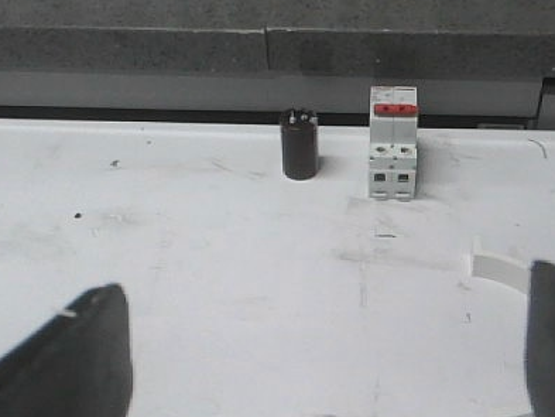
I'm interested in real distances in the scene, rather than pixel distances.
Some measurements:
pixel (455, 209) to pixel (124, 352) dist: 43.1 cm
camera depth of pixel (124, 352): 11.7 cm
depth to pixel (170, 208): 54.0 cm
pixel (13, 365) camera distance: 9.1 cm
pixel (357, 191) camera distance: 54.0 cm
